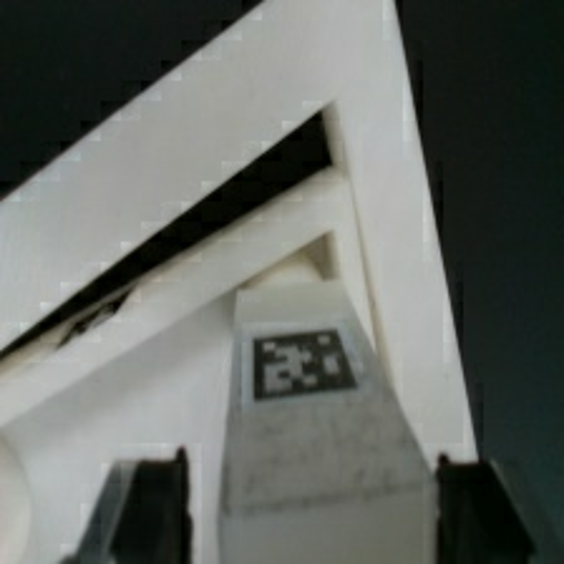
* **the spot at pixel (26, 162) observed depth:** 13 cm
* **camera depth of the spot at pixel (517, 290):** 15 cm
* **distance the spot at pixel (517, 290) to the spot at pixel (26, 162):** 18 cm
